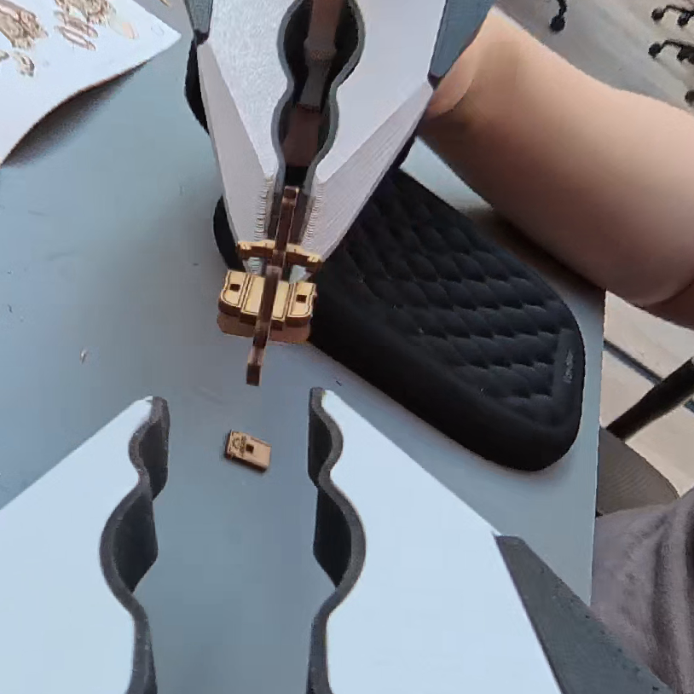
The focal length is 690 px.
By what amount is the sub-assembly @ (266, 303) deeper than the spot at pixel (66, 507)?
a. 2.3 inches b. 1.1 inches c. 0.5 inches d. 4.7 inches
a. 2.3 inches
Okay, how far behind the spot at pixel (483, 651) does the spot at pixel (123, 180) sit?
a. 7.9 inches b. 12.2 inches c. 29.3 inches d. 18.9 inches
a. 7.9 inches
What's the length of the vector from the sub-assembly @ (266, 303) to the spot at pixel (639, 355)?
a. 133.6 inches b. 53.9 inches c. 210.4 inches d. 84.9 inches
d. 84.9 inches
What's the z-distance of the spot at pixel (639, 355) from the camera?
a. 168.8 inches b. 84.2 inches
b. 84.2 inches
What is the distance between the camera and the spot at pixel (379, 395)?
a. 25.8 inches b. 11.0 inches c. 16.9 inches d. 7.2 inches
b. 11.0 inches
